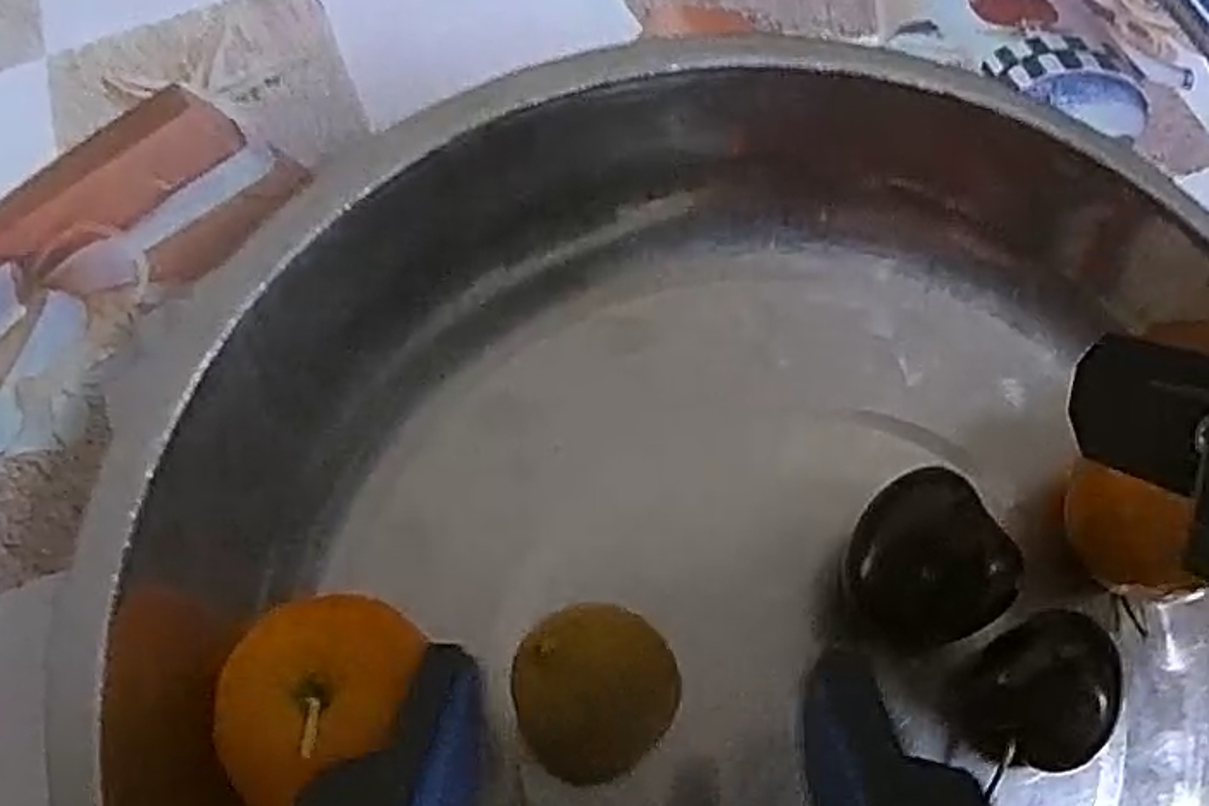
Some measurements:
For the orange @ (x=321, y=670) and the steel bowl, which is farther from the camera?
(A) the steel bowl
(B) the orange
(A) the steel bowl
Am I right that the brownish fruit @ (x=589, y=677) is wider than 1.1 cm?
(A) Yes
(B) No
(A) Yes
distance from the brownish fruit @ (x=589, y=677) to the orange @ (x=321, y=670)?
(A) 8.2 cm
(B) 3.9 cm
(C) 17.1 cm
(B) 3.9 cm
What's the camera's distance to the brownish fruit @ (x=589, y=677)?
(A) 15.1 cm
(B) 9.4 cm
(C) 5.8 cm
(A) 15.1 cm
